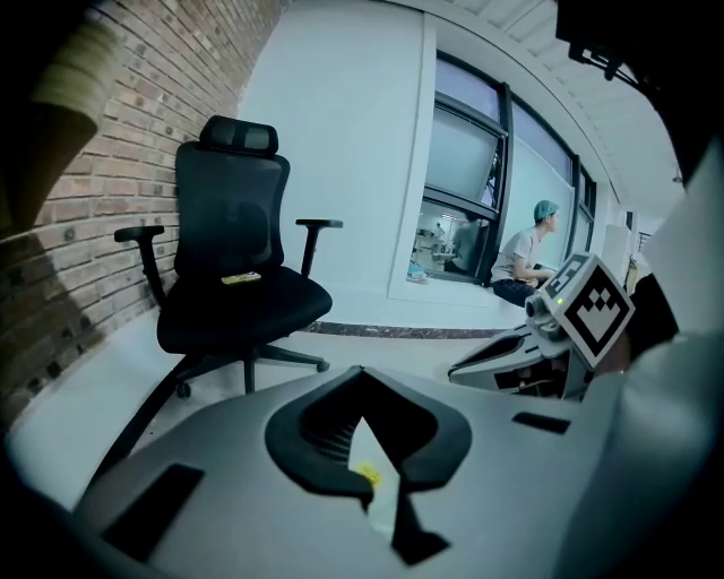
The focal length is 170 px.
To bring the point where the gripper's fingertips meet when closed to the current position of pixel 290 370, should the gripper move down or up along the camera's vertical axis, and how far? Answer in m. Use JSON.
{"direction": "down", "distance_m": 0.351}

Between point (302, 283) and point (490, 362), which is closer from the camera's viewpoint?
point (490, 362)

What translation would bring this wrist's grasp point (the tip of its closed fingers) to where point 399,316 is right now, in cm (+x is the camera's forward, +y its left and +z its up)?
(99.0, -25.7, -14.5)

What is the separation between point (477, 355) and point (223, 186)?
3.081 feet

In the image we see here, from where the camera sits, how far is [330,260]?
94.9cm

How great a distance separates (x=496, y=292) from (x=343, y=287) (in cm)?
127.5

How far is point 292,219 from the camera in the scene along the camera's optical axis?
0.853 meters

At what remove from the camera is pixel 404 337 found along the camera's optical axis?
45.80 inches

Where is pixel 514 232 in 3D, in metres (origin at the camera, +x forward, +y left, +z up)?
(1.302, -1.519, 0.530)

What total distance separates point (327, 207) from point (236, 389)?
970 mm

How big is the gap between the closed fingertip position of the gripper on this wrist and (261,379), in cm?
79.3

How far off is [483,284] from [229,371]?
2010 millimetres

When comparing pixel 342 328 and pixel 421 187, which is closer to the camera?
pixel 421 187

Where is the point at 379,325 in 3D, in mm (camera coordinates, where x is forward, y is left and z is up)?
(1107, -130, -259)

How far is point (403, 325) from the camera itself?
1.125m

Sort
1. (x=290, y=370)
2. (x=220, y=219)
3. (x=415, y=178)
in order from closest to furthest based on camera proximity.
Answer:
1. (x=220, y=219)
2. (x=290, y=370)
3. (x=415, y=178)

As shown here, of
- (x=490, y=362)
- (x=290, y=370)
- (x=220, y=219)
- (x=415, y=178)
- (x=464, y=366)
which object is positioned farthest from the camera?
(x=415, y=178)

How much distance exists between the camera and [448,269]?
1588 millimetres

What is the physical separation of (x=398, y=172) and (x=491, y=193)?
1.126 meters

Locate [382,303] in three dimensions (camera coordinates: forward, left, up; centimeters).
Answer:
(106.1, -14.5, -11.1)

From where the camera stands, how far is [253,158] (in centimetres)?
59.7

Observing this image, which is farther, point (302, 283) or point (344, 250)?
point (344, 250)

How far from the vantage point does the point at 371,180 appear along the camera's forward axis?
824mm

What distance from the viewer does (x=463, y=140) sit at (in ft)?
3.566

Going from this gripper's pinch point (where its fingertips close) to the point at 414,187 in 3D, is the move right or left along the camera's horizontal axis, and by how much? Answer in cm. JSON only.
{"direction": "right", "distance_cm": 29.7}

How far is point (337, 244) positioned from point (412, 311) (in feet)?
2.103

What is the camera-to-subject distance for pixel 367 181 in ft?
2.708
